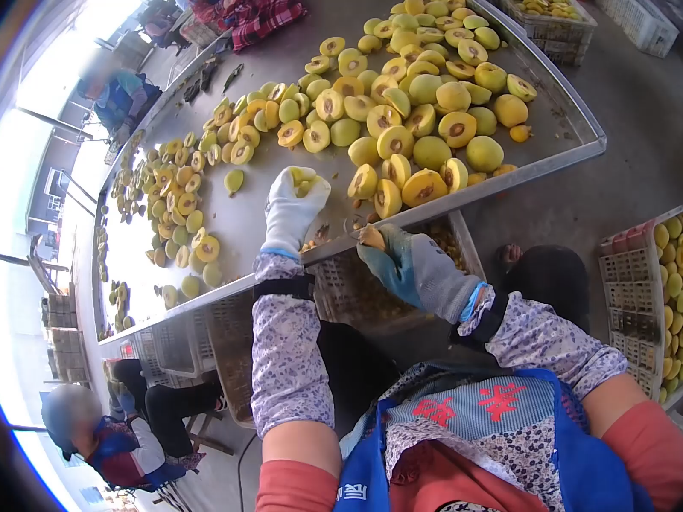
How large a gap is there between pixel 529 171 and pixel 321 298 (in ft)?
1.566

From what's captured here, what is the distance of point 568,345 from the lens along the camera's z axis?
193 mm

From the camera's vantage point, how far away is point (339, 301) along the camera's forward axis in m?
0.644

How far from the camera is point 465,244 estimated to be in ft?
1.567

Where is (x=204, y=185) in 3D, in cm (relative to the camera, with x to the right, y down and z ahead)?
(-37.4, -18.5, 62.4)

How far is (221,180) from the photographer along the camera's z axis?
0.591 m

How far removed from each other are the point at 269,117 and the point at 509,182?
467 millimetres

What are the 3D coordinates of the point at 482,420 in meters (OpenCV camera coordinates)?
(0.130, 0.162, 0.189)

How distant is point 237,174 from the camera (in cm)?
54.0

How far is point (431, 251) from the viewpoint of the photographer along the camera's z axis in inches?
11.28

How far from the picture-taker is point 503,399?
0.642 ft

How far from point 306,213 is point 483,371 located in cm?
34.1

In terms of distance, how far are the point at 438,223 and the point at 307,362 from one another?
1.601 feet

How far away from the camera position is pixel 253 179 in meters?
0.536

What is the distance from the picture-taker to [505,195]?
2.006ft

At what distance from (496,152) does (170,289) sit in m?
0.801

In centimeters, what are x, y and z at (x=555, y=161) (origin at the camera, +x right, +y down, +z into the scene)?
(29.4, -13.1, 25.7)
